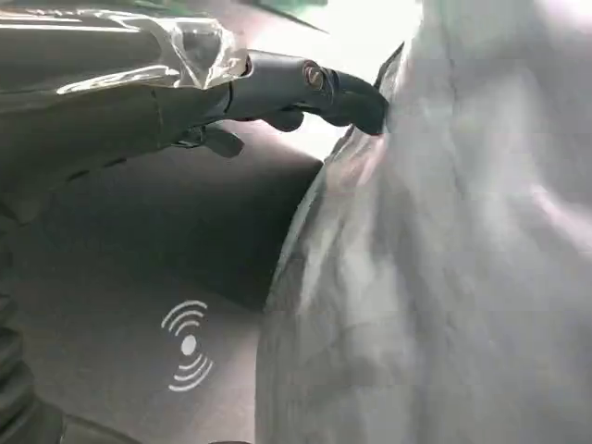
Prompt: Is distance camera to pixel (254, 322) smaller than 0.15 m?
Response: No.

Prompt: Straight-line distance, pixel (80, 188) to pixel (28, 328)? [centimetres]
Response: 6.3

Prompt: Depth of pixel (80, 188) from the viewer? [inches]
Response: 7.0

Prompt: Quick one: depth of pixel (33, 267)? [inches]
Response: 6.3

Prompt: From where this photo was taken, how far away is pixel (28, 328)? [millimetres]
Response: 159

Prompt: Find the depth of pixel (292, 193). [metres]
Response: 0.345

